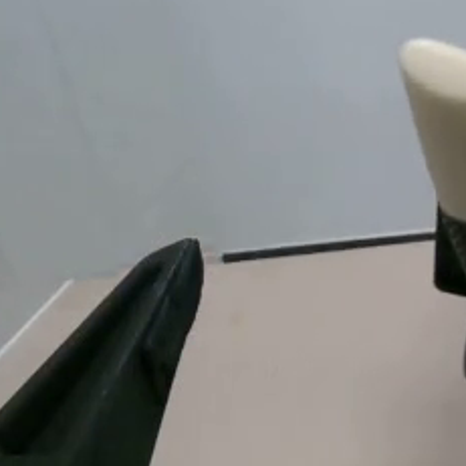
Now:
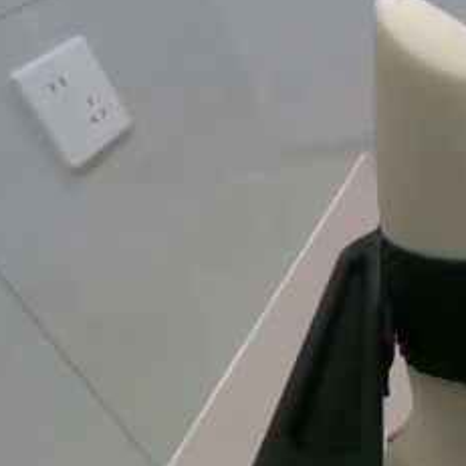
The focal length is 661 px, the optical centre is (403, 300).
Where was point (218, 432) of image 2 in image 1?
out of view
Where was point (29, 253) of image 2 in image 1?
out of view
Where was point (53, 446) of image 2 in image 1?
out of view
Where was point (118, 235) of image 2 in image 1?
out of view
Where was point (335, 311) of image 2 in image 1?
on the gripper
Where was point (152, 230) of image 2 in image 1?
out of view
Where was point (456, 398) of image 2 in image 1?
on the gripper
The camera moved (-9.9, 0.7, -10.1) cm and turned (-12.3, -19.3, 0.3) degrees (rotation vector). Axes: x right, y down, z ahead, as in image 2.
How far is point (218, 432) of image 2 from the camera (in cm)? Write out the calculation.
In image 1: out of view, so can't triangulate
Depth by eye ≈ 67.5 cm
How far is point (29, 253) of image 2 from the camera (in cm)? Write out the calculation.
In image 1: out of view, so can't triangulate
Depth by eye ≈ 52.5 cm
